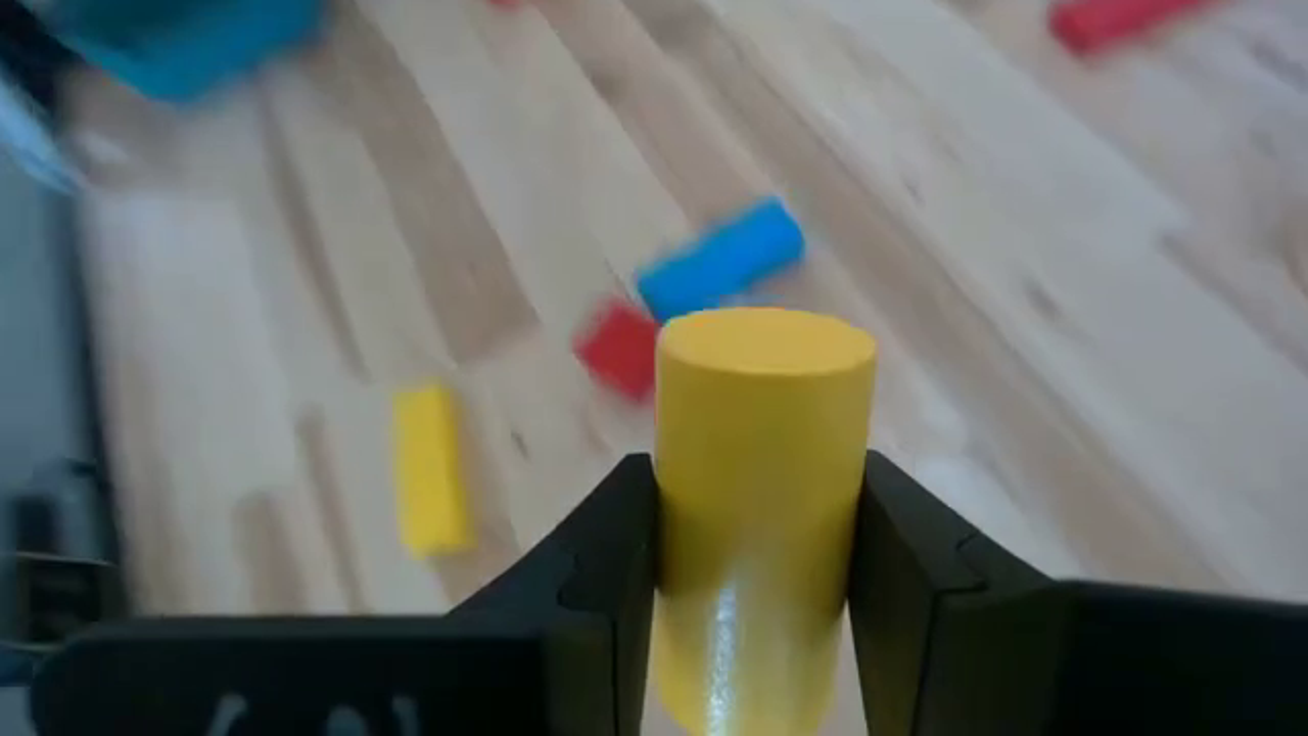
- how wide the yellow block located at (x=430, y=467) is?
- 2.9 cm
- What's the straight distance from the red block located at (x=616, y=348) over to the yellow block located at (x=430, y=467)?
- 9.8 cm
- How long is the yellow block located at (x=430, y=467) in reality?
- 7.6 cm
